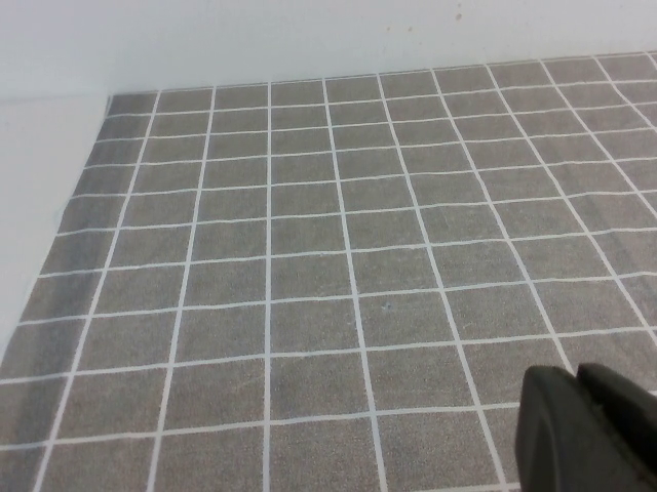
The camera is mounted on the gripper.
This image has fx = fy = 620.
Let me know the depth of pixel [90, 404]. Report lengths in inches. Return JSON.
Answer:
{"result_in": 12.2}
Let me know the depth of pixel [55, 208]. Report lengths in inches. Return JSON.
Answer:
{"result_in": 17.4}
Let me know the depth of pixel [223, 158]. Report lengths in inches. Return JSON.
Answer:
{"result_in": 19.3}
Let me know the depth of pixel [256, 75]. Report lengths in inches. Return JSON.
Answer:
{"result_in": 23.3}
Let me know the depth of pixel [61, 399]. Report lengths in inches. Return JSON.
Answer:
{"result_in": 12.3}
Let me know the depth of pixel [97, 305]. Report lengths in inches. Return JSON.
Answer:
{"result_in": 14.3}
